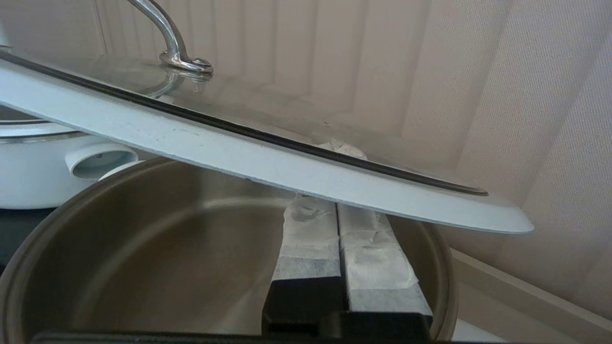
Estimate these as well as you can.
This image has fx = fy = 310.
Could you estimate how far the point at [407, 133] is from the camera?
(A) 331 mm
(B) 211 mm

A

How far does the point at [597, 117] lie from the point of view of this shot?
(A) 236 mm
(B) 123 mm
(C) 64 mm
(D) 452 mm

A

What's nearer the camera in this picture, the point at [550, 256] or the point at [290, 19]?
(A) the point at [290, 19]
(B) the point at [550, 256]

B

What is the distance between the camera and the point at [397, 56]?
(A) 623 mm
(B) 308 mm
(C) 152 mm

B

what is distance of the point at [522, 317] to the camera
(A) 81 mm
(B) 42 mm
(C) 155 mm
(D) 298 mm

D

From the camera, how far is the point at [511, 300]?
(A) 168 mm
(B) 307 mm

B

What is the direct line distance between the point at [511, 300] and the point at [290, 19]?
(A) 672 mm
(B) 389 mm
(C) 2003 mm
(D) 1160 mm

B

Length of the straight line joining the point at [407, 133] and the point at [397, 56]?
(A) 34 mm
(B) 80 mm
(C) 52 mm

B

